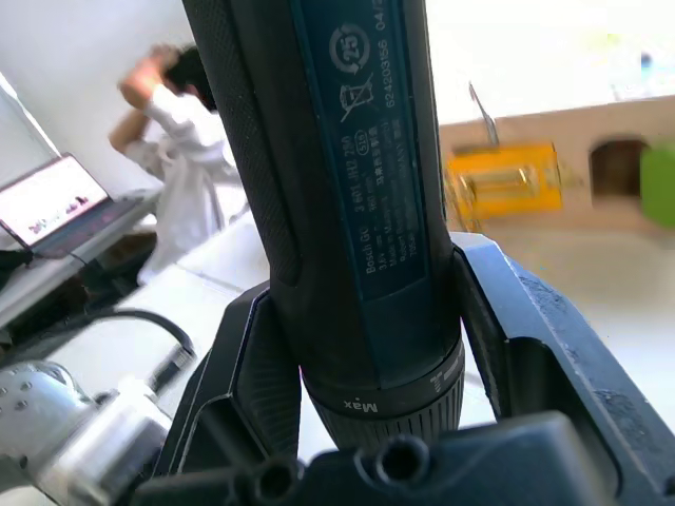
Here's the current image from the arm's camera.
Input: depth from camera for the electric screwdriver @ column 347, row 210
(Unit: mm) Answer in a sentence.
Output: The electric screwdriver @ column 347, row 210 is at a depth of 62 millimeters.
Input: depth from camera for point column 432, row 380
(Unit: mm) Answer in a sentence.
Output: Point column 432, row 380 is at a depth of 81 millimeters.
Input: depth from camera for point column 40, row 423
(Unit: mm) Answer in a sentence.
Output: Point column 40, row 423 is at a depth of 179 millimeters.
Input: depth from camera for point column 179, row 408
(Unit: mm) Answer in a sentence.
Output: Point column 179, row 408 is at a depth of 62 millimeters.
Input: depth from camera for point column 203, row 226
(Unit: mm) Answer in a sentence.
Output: Point column 203, row 226 is at a depth of 1041 millimeters.
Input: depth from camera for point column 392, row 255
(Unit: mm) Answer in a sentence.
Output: Point column 392, row 255 is at a depth of 67 millimeters.
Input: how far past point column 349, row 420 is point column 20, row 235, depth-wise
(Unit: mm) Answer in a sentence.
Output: From the camera, point column 20, row 235 is more distant than point column 349, row 420 by 1101 millimeters.
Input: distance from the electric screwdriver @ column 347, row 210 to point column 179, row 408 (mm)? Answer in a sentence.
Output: The distance of the electric screwdriver @ column 347, row 210 from point column 179, row 408 is about 39 millimeters.
